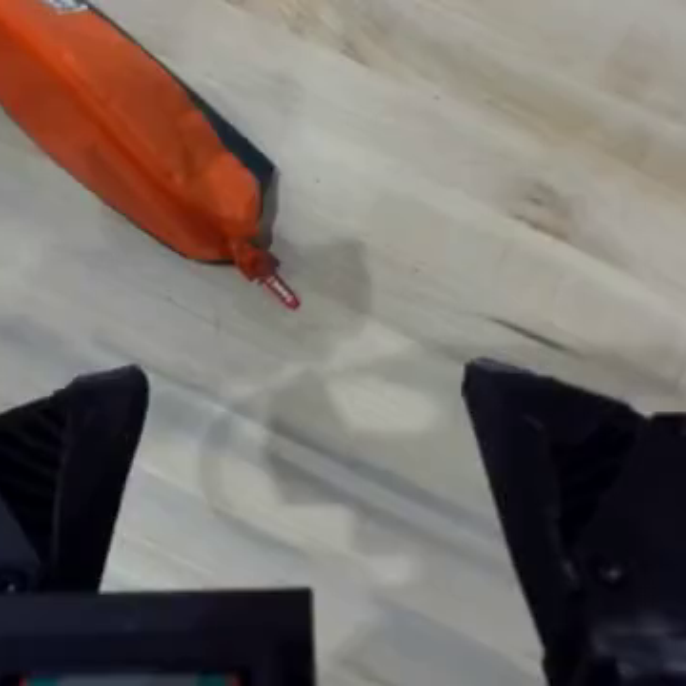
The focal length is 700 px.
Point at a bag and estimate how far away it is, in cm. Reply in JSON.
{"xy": [113, 124], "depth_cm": 34.1}
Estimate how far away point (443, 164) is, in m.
0.42
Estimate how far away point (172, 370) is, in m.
0.43
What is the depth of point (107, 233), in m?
0.43
